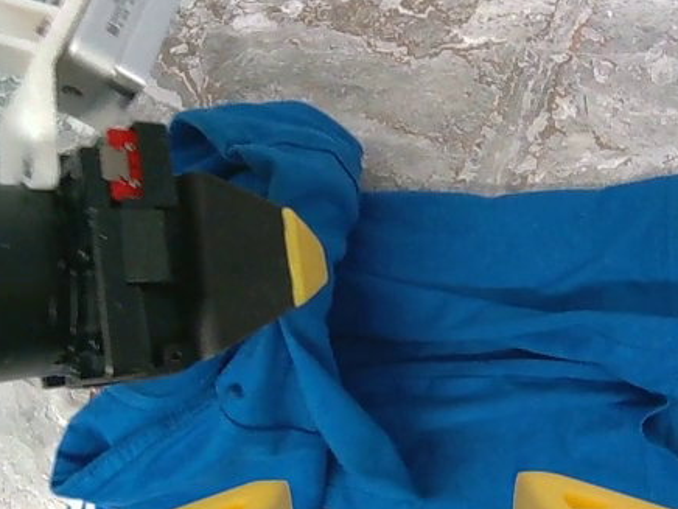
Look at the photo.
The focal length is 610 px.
Operator: Find the distance between the t-shirt near 518,322 and pixel 433,385. (in centimeters) Round it. Just the number.
Robot: 5
Operator: Work out how far pixel 232,396 is from pixel 541,42. (in centimeters) Round it. Just the number.
Robot: 25
Operator: How far off is pixel 132,238 from pixel 201,352 in centimeters? Round it. Just the number.
Robot: 5
